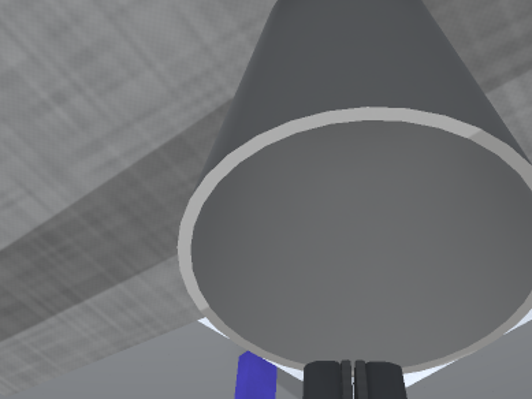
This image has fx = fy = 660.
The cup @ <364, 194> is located 10.9 centimeters from the end effector's fingertips.
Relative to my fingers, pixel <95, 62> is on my left.
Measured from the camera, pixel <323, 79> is 14.0 centimeters away.
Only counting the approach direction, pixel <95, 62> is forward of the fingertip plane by 14.8 centimeters.
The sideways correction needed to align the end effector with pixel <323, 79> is 0.5 centimeters to the left.
